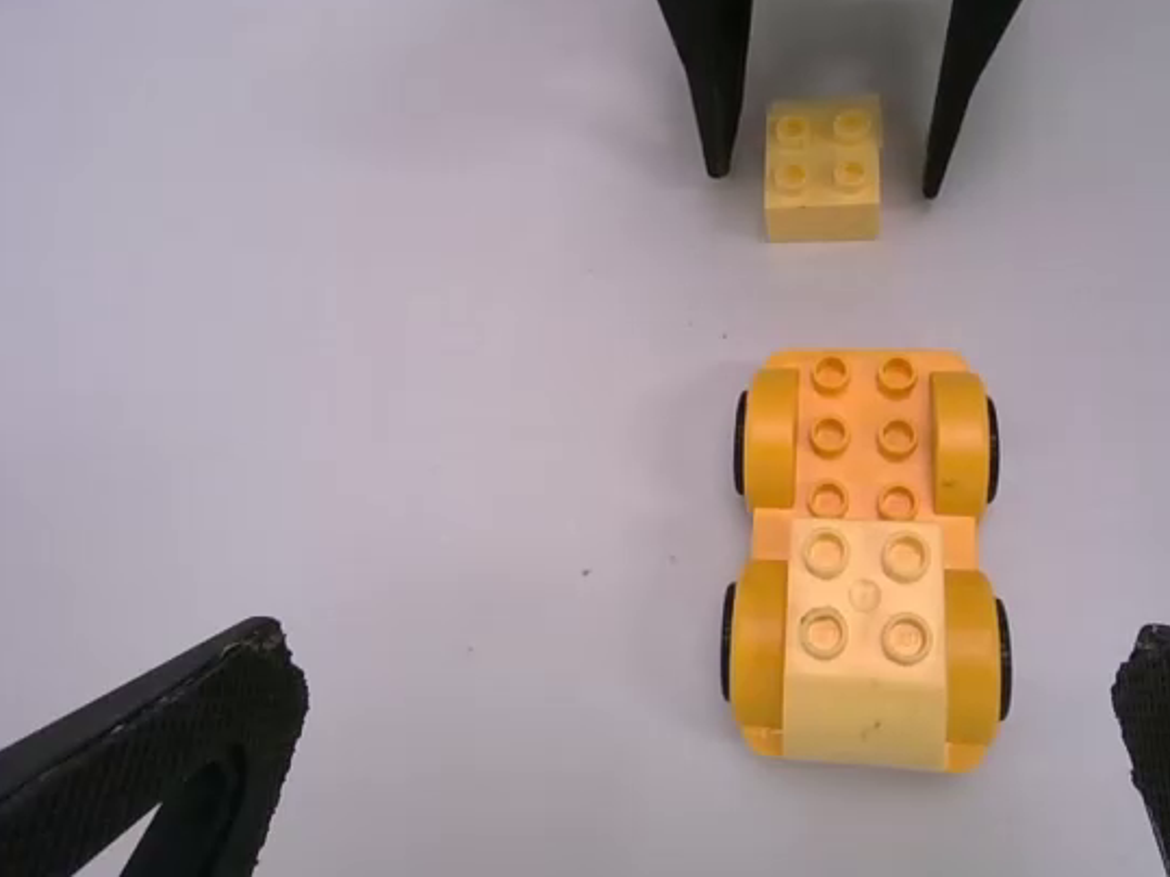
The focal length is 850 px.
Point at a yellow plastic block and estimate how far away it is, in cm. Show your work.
Pixel: (821, 144)
Opposite edges: (822, 103), (822, 239)
Size in the image = 239 − 103 = 136 px
Physical size ≈ 3.9 cm
Distance from the camera = focal length × physical size / size in the image = 850 × 3.9 / 136 = 24.4 cm
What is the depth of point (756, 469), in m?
0.196
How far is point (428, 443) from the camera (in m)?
0.242
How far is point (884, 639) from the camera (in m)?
0.163
